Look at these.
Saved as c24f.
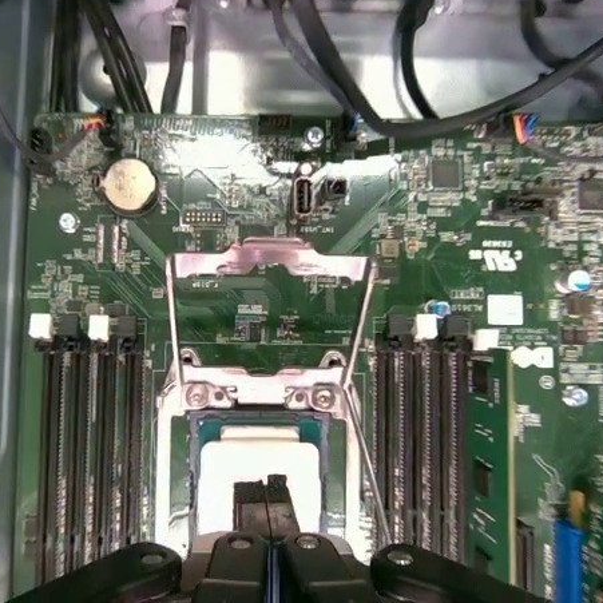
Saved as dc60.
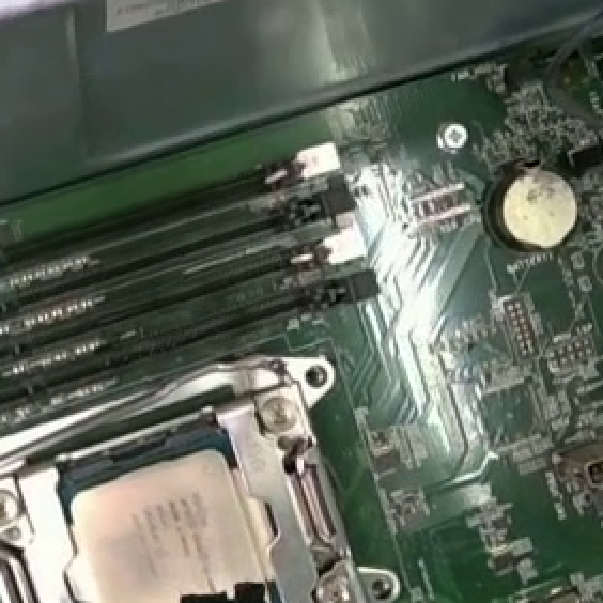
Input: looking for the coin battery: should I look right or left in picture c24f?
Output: left
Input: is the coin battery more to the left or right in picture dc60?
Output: right
